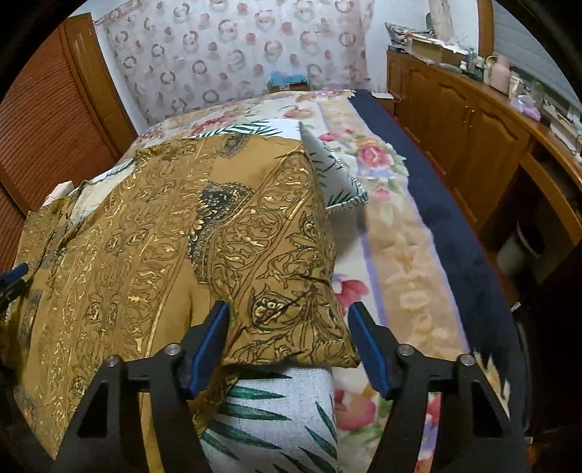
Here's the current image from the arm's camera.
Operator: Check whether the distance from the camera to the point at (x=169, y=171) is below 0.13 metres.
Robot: No.
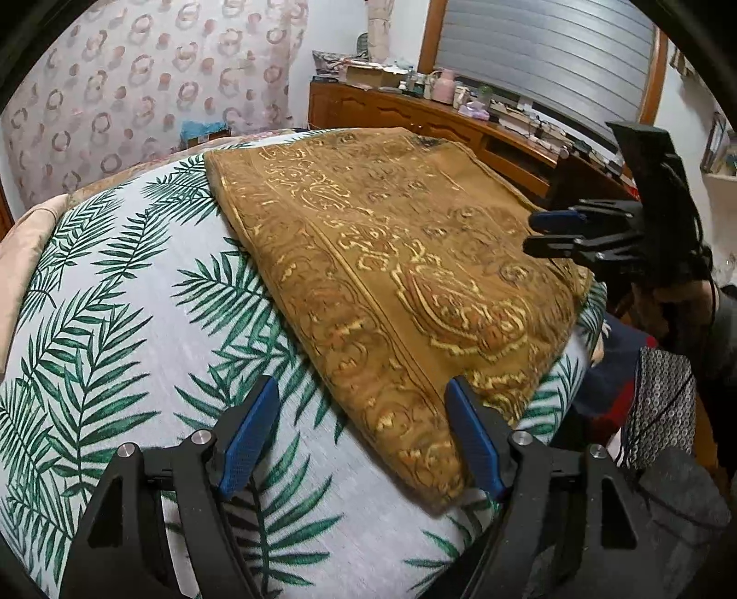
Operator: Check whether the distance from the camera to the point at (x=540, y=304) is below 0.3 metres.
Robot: Yes.
